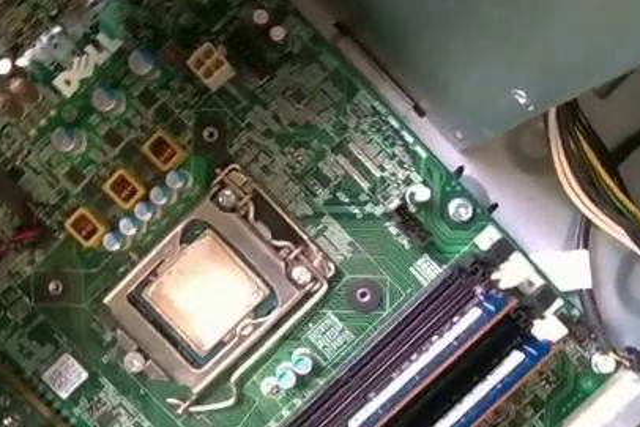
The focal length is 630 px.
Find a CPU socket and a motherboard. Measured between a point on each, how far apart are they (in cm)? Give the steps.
CPU socket: pixel (237, 271), depth ≈ 20.8 cm
Motherboard: pixel (196, 263), depth ≈ 20.8 cm
Difference across the image ≈ 1.4 cm
Depth difference = 20.8 - 20.8 = 0.0 cm
Total distance = sqrt(difference across the image^2 + depth difference^2) = sqrt(1.4^2 + 0.0^2) = 1.4 cm
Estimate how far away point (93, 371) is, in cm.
21.7
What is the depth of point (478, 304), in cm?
19.5
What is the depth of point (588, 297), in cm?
21.0
